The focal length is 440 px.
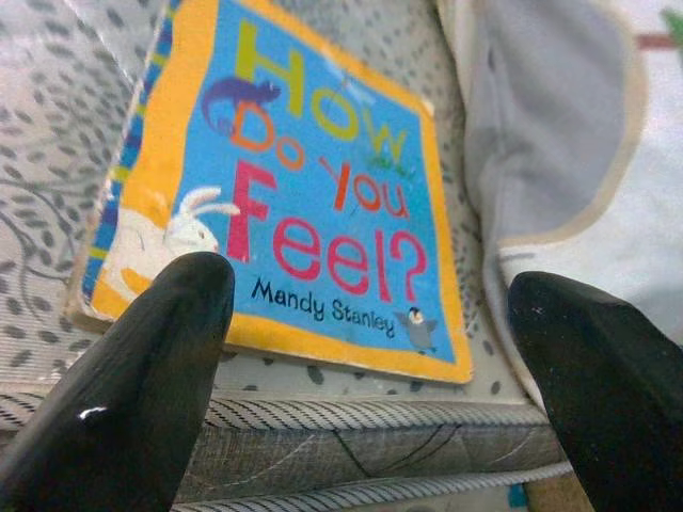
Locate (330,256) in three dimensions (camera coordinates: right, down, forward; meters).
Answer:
(-0.007, 0.000, 0.176)

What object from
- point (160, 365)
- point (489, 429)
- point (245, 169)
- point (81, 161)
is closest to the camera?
point (160, 365)

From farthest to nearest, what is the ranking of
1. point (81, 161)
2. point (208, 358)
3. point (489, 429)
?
point (489, 429), point (81, 161), point (208, 358)

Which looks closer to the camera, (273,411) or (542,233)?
(273,411)

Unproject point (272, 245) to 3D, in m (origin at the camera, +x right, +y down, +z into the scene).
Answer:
(-0.027, -0.004, 0.160)

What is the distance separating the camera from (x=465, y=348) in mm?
205

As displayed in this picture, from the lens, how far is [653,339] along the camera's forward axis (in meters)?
0.068

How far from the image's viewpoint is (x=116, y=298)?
124mm

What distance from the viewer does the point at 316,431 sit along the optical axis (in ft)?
0.481

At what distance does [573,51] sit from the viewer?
0.222 meters

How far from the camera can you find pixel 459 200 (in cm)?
26.4

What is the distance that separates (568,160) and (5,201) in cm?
22.5

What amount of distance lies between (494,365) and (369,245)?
0.288 ft

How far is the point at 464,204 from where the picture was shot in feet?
0.872

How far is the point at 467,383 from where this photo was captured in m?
0.199

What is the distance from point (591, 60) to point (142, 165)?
214mm

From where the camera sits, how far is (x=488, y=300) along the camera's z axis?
228 millimetres

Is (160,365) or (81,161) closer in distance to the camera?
(160,365)

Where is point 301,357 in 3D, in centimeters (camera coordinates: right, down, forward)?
(-1.6, 3.6, 15.1)

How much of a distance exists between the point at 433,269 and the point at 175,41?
0.497 feet

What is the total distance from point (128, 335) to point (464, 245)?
207mm

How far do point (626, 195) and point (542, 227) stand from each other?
0.037 metres
